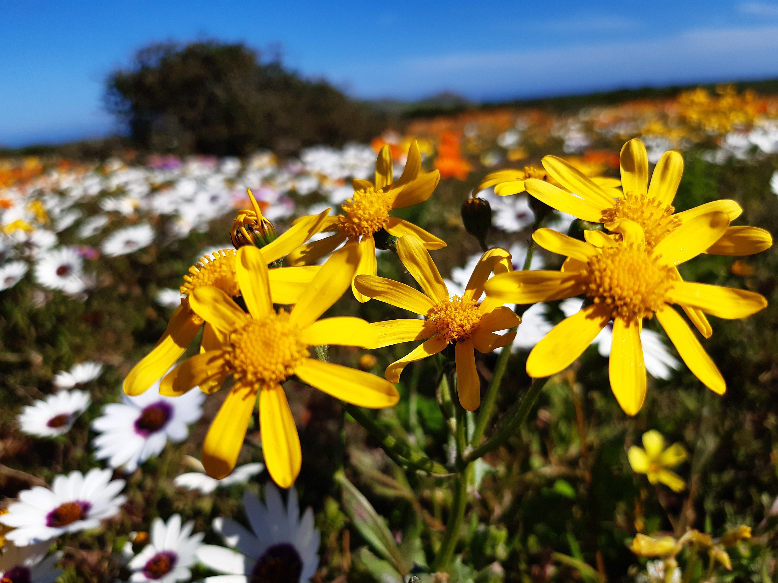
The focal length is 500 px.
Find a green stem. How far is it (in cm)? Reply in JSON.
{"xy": [396, 445], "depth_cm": 7.8}
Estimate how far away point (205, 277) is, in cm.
8.4
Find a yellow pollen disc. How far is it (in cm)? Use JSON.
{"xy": [628, 282], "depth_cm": 6.8}
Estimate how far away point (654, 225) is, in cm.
7.8
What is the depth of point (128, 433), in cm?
13.3
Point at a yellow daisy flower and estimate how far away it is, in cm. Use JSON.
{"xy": [626, 300], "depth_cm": 7.0}
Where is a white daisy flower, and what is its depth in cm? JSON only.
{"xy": [648, 341], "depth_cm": 13.6}
